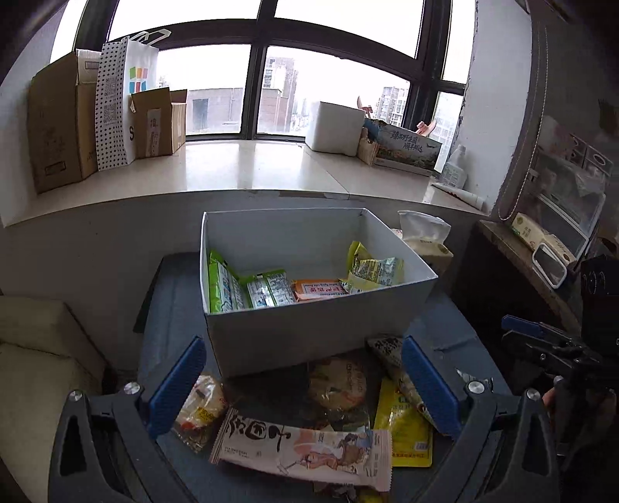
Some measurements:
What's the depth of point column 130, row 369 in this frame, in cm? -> 66.3 centimeters
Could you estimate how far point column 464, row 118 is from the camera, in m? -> 0.614 meters
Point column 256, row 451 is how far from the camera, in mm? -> 181 millimeters
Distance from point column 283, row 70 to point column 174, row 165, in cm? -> 58.9 centimeters
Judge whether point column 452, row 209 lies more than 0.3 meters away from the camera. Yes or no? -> yes
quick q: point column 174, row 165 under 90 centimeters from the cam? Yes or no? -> yes
